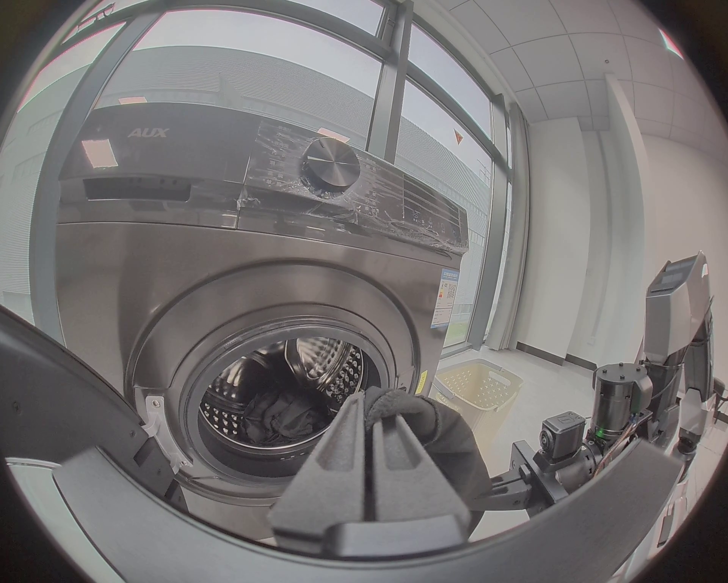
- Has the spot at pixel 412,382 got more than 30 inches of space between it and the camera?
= no
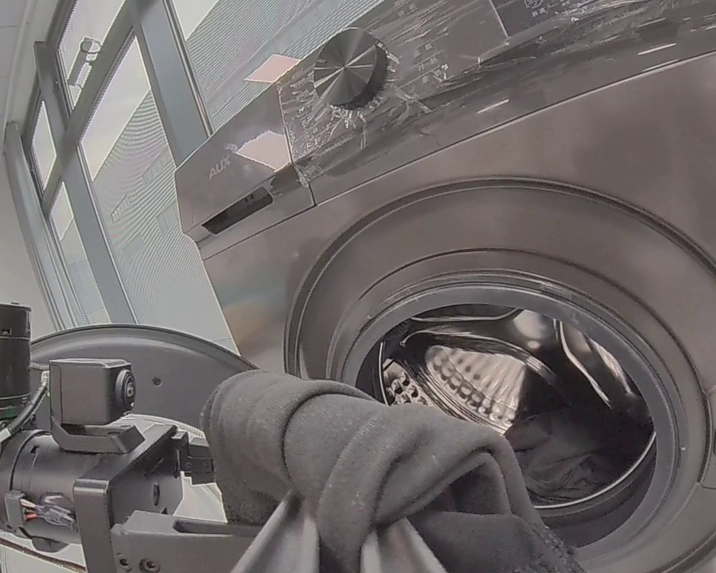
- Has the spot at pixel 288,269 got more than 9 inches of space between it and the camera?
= yes
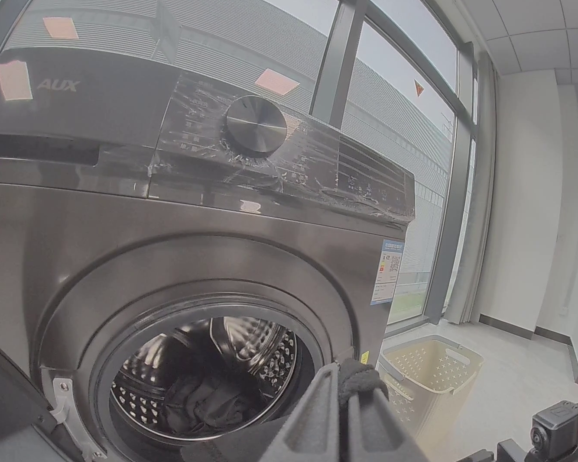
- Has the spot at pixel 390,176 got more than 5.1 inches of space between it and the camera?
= yes
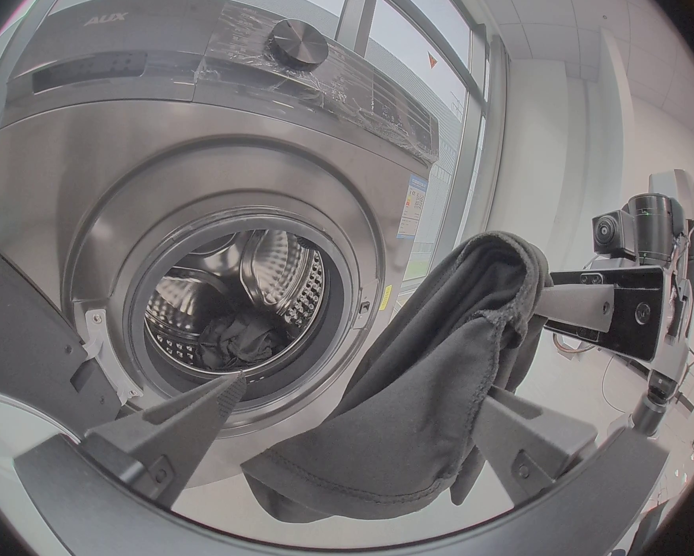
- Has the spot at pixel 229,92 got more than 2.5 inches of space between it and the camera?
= yes
